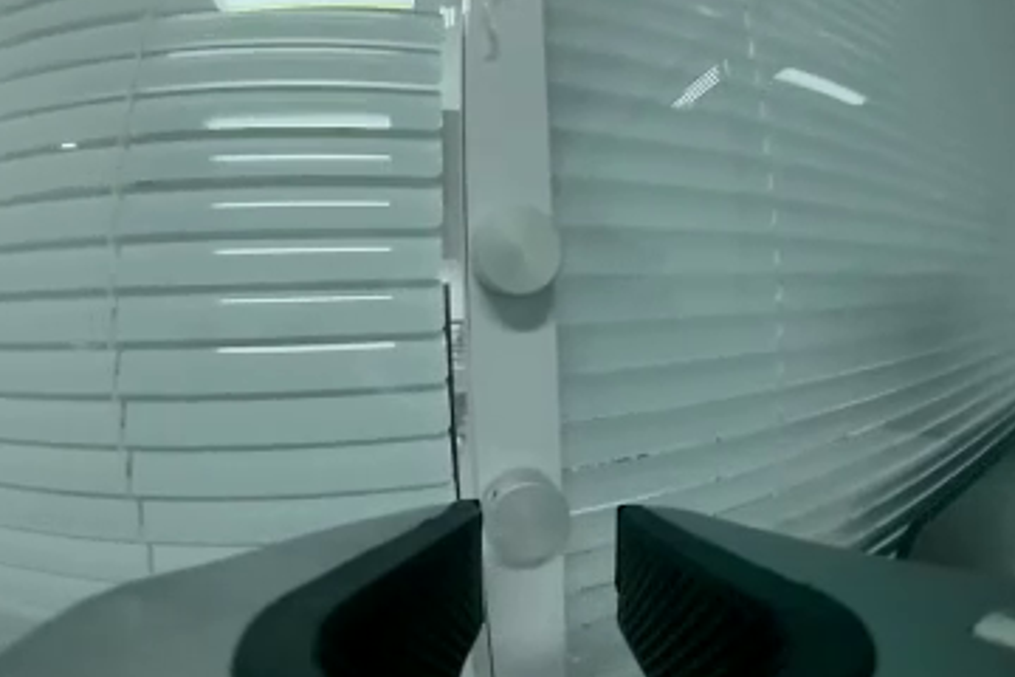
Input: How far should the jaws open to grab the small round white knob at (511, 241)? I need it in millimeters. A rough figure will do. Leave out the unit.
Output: 31
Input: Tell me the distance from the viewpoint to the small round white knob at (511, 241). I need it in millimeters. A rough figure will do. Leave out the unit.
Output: 150
